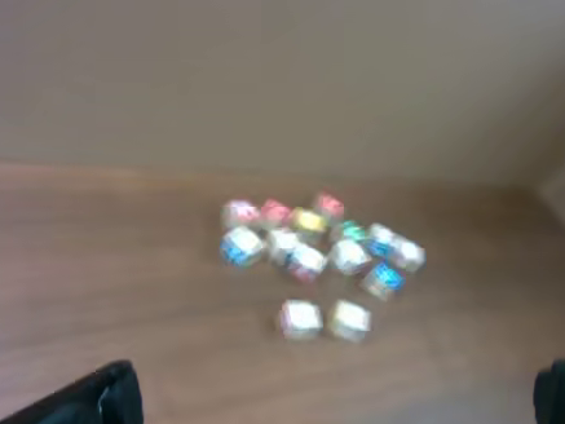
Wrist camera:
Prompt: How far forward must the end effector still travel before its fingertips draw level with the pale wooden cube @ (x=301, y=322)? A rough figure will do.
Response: ~0.31 meters

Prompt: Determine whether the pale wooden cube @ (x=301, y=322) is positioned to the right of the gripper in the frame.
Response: No

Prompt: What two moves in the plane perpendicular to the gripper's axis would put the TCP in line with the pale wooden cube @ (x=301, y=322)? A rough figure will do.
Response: Left by 0.05 meters, down by 0.22 meters

